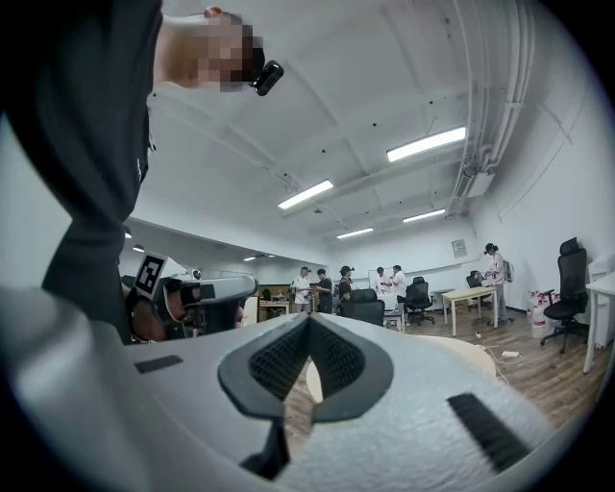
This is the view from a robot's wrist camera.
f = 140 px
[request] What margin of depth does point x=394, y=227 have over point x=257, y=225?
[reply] Approx. 0.90 metres.
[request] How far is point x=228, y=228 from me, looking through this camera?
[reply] Approx. 3.19 metres.
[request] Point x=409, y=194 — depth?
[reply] Approx. 3.66 metres.
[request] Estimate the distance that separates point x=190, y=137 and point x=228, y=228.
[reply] Approx. 2.14 metres.
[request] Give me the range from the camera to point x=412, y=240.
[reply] Approx. 4.59 metres.
